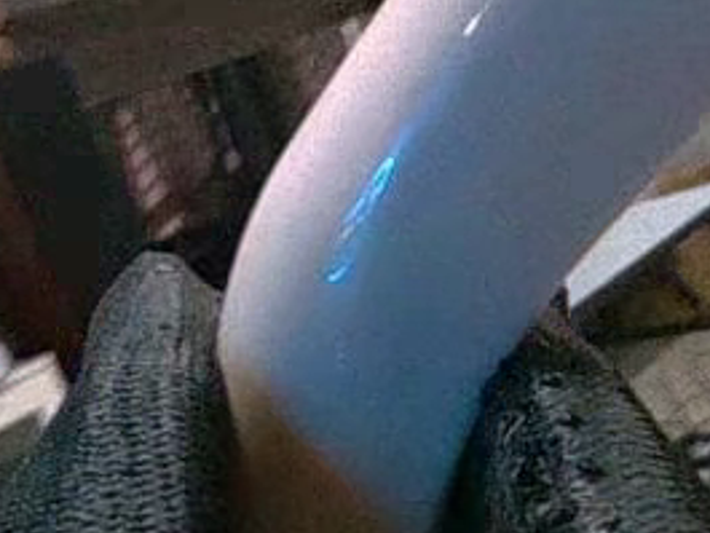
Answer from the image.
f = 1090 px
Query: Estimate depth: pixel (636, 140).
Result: 75 mm
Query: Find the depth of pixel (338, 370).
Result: 75 mm
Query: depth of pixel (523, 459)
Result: 68 mm
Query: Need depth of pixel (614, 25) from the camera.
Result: 71 mm
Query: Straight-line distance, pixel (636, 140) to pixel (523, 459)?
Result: 23 mm
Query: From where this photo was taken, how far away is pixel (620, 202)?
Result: 77 mm
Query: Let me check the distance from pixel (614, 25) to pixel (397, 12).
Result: 15 mm
